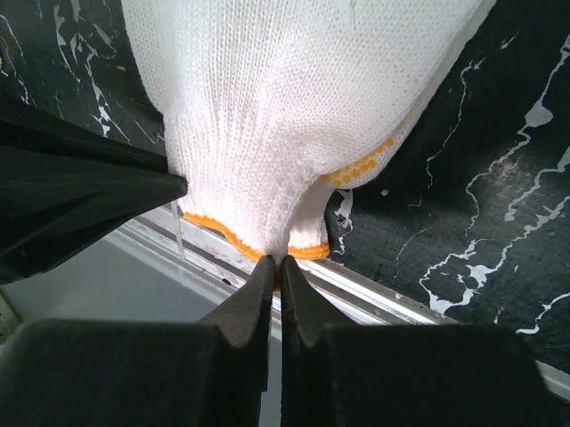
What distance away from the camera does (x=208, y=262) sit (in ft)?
0.822

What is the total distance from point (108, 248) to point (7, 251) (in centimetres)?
18.5

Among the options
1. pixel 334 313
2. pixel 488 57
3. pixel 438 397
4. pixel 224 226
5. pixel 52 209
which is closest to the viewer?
pixel 438 397

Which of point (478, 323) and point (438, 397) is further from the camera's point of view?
point (478, 323)

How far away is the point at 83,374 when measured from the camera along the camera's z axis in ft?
0.098

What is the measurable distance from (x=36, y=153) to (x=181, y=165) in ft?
0.181

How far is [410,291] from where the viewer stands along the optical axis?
17.6cm

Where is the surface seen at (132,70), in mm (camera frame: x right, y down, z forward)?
(-81, -78, 184)

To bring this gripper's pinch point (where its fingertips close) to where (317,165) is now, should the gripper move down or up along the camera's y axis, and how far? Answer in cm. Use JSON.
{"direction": "up", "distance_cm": 3.9}

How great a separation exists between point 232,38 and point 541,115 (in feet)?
0.345

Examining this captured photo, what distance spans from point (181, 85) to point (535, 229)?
0.147 metres

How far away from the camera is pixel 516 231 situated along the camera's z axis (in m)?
0.134

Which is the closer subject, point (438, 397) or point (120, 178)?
point (438, 397)

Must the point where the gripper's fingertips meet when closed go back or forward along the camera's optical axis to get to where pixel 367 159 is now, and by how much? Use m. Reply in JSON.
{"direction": "back", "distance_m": 0.019}

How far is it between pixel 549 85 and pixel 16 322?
85.4 centimetres

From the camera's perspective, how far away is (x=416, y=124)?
13.0 cm

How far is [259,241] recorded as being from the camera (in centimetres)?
15.1

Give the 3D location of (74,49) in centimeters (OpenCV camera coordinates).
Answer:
(-12.0, -9.5, 19.5)

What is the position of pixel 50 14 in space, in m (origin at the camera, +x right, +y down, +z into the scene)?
(-0.129, -0.111, 0.190)

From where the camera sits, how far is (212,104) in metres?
0.138

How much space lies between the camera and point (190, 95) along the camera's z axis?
13.8 cm

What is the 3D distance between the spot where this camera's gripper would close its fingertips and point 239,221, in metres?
0.026

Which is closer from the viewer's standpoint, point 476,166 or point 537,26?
point 537,26

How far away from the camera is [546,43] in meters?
0.100

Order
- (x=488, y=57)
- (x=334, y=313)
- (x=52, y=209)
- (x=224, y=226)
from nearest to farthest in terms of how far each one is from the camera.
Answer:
(x=334, y=313)
(x=488, y=57)
(x=52, y=209)
(x=224, y=226)

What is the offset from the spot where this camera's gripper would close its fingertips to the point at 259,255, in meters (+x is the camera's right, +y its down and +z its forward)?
(-0.009, -0.003, 0.004)

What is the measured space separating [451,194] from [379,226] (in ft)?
0.118
